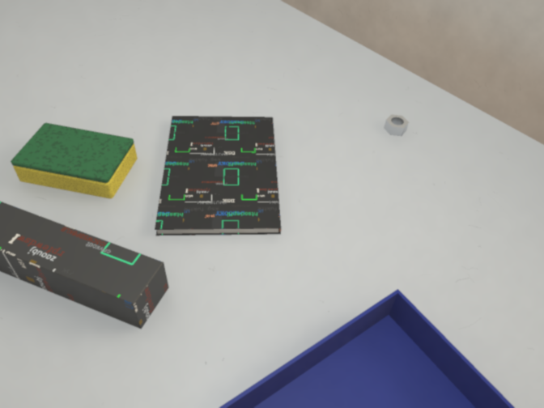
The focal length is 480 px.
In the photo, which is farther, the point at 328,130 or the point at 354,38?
the point at 354,38

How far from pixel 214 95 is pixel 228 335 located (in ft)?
1.164

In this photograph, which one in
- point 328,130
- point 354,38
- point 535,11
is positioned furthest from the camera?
point 354,38

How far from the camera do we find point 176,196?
51.4 centimetres

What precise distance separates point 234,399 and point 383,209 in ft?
0.888

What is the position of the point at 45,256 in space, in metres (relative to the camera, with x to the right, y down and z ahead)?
(-0.191, 0.044, 0.418)

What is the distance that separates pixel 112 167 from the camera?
0.510m

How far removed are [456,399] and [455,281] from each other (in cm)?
11.9

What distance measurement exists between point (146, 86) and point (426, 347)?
48.6 centimetres

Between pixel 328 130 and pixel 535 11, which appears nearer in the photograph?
pixel 328 130

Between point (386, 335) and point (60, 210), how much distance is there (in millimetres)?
347

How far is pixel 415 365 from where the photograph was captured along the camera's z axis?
0.403m

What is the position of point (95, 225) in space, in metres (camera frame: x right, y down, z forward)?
(-0.178, 0.022, 0.496)

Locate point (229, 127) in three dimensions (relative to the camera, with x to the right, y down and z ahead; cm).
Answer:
(-5.2, -9.4, 59.5)

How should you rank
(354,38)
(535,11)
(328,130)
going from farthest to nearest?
(354,38), (535,11), (328,130)

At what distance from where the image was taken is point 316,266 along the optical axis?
0.472 metres

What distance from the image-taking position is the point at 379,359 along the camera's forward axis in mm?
406

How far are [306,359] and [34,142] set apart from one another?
0.373m

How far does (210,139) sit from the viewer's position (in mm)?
578

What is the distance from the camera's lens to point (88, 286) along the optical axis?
0.400m

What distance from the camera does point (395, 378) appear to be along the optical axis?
1.295 feet

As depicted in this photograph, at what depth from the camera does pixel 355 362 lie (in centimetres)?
40.3
